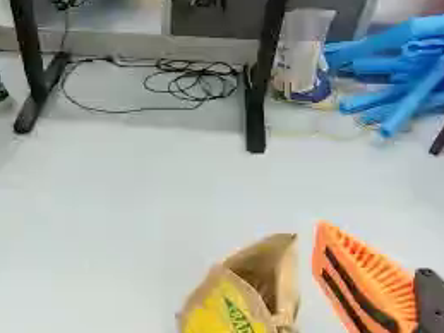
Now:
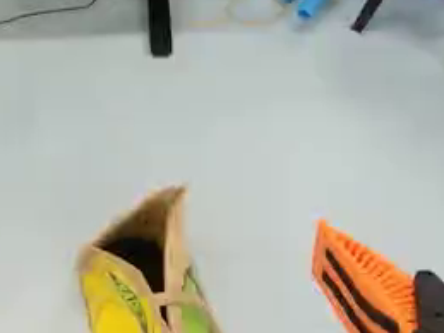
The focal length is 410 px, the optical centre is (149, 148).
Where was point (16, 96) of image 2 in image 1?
[130, 168]
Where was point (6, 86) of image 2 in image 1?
[122, 160]
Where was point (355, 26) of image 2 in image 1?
[431, 150]
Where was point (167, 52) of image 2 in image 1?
[260, 150]
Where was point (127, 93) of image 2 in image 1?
[224, 178]
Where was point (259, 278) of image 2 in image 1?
out of view
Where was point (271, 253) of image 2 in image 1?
out of view
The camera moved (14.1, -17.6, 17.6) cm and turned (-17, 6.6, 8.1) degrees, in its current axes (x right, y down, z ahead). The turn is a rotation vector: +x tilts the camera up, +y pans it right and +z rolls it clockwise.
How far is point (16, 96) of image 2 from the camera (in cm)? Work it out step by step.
In image 1: (130, 168)
Lens distortion: small
Corrected for the turn = (130, 168) rotated by (17, -6.6, -8.1) degrees = (75, 50)
Disparity in x = 75 − 16 = 59 px
Pixels from centre = 75 − 149 = -74 px
Depth = (focal length × move right − pixels from centre × move ahead) / disparity = (410 × 14.1 − (-74) × 17.6) / 59 = (5781 − (-1302.4)) / 59 = 7083.4 / 59 = 120.1 cm
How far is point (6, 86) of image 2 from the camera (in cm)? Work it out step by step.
In image 1: (122, 160)
Lens distortion: small
Corrected for the turn = (122, 160) rotated by (17, -6.6, -8.1) degrees = (65, 43)
Disparity in x = 65 − 6 = 59 px
Pixels from centre = 65 − 149 = -84 px
Depth = (focal length × move right − pixels from centre × move ahead) / disparity = (410 × 14.1 − (-84) × 17.6) / 59 = (5781 − (-1478.4)) / 59 = 7259.4 / 59 = 123.0 cm
